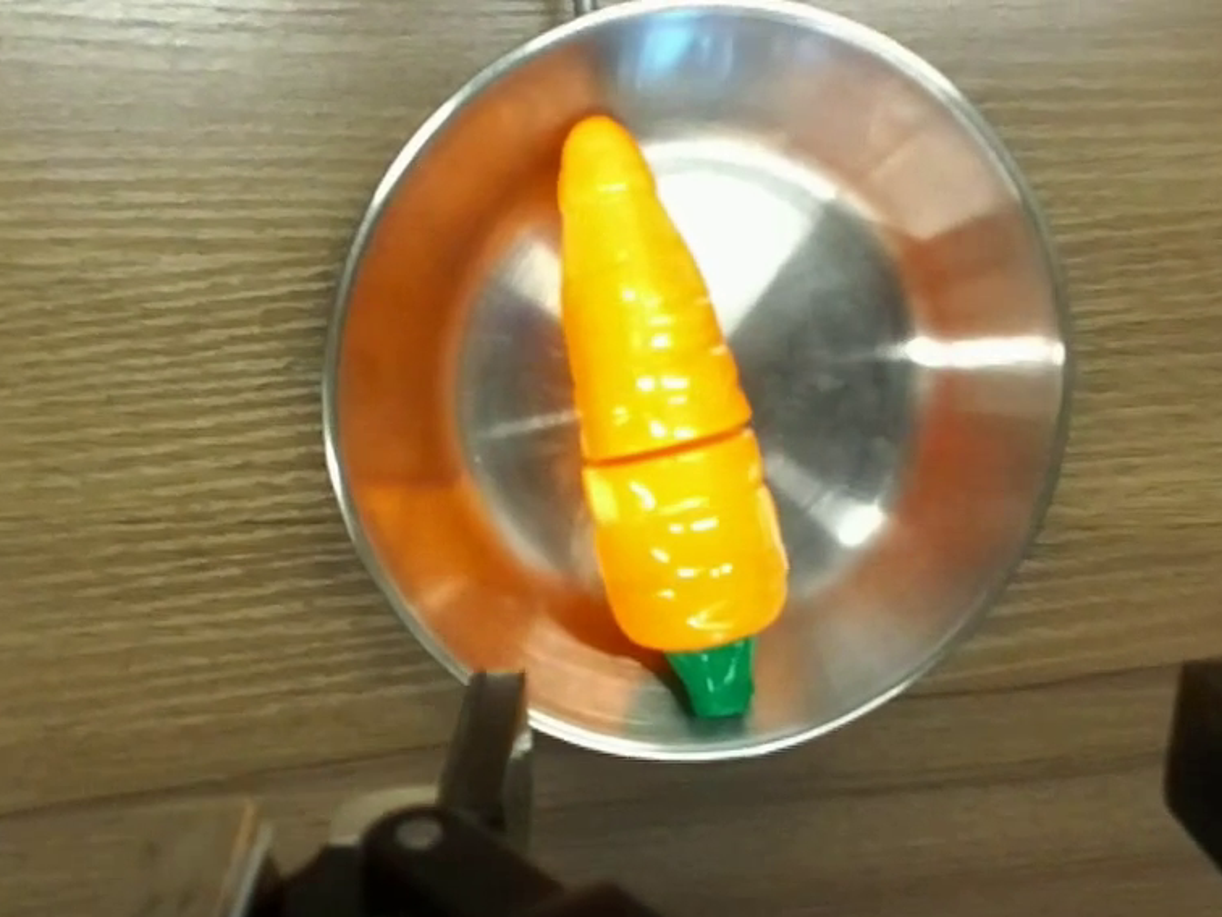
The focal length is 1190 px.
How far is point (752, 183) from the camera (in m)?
0.233
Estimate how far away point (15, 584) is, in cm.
23.6
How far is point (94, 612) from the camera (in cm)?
23.9
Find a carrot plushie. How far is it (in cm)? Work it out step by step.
Position in the image: (681, 507)
Opposite edges: (602, 117), (722, 715)
Size in pixels = √((722 − 602)² + (715 − 117)²) = 610 px
True size ≈ 11.5 cm
Distance = focal length × true size ÷ size in pixels = 1190 × 11.5 ÷ 610 = 22.4 cm
